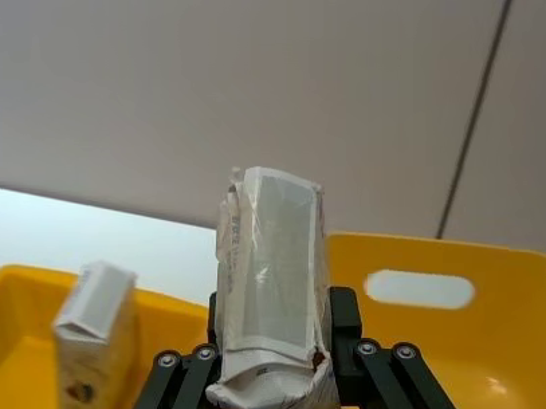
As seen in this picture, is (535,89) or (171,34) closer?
(535,89)

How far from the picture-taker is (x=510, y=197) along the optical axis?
0.476m

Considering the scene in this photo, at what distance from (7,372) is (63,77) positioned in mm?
281

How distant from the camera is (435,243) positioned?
379 millimetres

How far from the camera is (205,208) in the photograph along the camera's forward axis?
57.0 cm

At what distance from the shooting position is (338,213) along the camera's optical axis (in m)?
0.534

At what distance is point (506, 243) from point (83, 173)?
442 millimetres

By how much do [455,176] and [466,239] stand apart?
0.073 metres

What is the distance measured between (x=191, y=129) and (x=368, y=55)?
0.184 m

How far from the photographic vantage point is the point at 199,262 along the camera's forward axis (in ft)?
1.719

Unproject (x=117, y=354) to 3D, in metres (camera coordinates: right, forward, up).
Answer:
(-0.099, 0.329, -0.096)

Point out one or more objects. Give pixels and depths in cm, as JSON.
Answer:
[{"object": "packet", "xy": [271, 272], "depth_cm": 12.4}]

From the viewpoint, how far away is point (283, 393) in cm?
11.8

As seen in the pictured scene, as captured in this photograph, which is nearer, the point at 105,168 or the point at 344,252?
the point at 344,252

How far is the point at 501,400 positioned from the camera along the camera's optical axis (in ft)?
1.334

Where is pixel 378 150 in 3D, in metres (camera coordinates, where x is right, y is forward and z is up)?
(0.096, 0.484, 0.048)

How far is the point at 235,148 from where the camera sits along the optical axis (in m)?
0.519

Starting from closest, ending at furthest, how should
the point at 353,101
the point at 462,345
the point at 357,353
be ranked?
the point at 357,353 → the point at 462,345 → the point at 353,101
